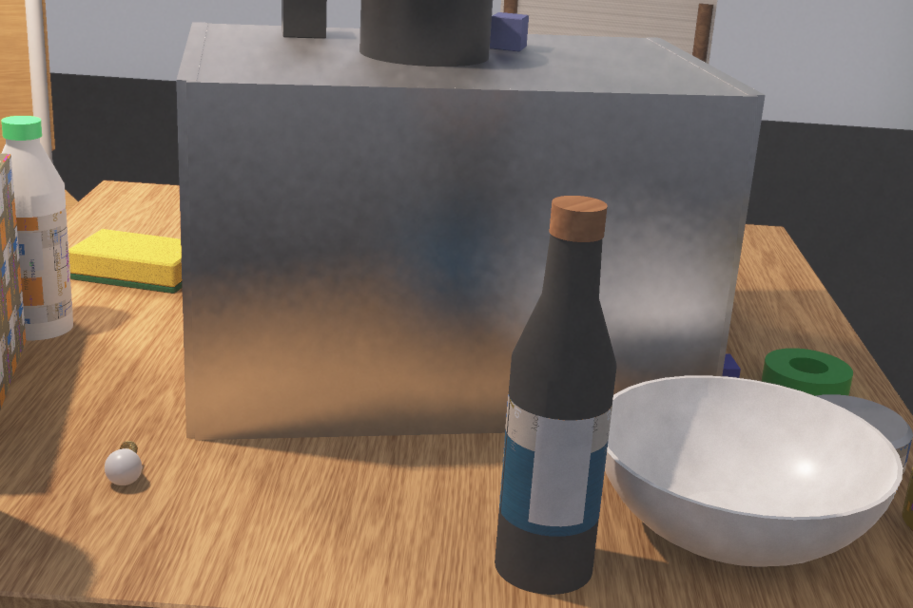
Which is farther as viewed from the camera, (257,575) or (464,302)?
(464,302)

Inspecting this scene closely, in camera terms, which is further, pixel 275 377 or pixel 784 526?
pixel 275 377

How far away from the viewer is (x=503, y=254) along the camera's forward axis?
2.760ft

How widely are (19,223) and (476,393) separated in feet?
1.297

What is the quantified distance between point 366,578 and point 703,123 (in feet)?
1.252

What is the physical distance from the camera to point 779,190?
4185 mm

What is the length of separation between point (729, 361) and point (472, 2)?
353mm

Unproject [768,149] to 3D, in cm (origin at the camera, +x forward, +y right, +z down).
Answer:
(474.2, 123.1, -60.9)

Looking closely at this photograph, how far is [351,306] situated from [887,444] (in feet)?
1.203

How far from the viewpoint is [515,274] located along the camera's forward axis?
849 millimetres

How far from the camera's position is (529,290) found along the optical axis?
85.5 cm

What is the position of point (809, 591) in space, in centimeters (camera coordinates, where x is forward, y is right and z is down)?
(72.7, 21.3, 17.4)

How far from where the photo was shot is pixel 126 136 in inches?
171.57

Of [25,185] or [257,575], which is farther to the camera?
[25,185]

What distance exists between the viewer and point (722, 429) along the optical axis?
853 mm

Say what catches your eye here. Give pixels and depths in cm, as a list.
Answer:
- sponge [128, 260]: 111.1 cm
- bottle [558, 414]: 66.5 cm

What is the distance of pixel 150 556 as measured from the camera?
28.39 inches

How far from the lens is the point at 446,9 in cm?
84.8
